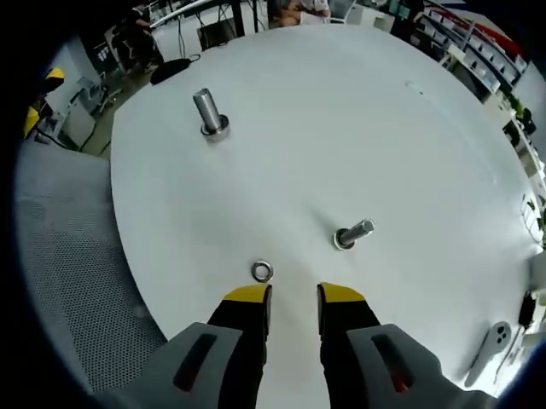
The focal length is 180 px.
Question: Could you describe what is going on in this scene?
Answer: A gripper with yellow-tipped dark fingers is held over a white tabletop with a few small metal parts on it, including a ring and upright bolt-like pieces. A grey mesh surface is at the left, and a cluttered room with cables and shelves is in the background.

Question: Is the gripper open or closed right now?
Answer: It is open.

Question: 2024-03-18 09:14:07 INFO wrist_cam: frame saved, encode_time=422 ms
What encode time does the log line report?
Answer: 422 ms

Question: Of the two, the washer located at (261, 272) and the spot located at (353, 233), which is closest to the camera?
Answer: the spot located at (353, 233)

Question: Taking 10 in as the threshold, is the spot located at (358, 128) beyond it from the camera? Write 1 for yes and 0 for no.
Answer: 0

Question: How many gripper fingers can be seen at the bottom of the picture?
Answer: There are two gripper fingers.

Question: Kindly provide the distance between point (368, 256) and the spot located at (353, 233). Use inches.
Answer: approx. 2.1 in

